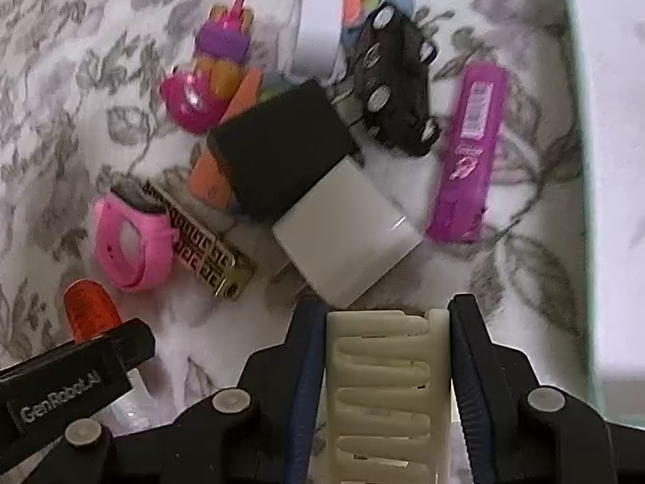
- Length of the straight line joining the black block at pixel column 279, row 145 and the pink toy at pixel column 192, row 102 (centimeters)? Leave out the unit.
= 6.7
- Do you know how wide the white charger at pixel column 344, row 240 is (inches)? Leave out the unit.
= 1.6
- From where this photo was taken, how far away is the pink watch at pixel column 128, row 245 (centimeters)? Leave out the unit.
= 23.8
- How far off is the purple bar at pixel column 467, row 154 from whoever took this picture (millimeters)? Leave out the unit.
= 190
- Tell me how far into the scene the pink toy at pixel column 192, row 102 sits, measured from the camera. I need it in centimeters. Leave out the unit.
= 22.2
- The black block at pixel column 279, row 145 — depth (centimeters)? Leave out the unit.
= 18.7
